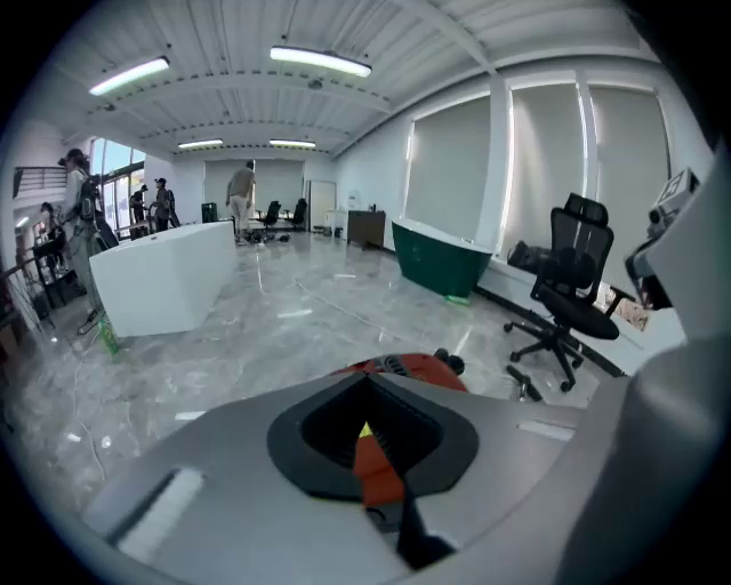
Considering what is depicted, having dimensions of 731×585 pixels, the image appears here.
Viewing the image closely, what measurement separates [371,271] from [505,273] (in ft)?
4.90

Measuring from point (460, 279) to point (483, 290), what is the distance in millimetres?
484

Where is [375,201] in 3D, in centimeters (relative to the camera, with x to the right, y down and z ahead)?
(24.0, -193.6, 351.2)

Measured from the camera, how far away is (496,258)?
1.65 m

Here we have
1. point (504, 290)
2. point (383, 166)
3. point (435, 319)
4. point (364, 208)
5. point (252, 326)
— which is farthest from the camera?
point (364, 208)

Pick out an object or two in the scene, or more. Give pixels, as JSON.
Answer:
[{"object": "office chair", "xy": [567, 290]}]

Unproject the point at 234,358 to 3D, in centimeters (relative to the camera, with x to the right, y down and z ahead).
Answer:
(-63.9, 33.8, 69.8)

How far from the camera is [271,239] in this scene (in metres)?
3.70

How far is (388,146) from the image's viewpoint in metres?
2.85

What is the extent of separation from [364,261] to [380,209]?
5.023 feet

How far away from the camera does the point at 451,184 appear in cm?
205.9

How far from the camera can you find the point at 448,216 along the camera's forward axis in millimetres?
2231

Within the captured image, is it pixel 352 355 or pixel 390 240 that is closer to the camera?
pixel 352 355

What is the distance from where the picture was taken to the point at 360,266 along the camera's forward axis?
2.27m

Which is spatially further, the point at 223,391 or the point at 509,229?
the point at 509,229

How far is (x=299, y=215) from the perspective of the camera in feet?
18.08

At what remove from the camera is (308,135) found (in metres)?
3.59

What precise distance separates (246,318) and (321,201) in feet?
18.34
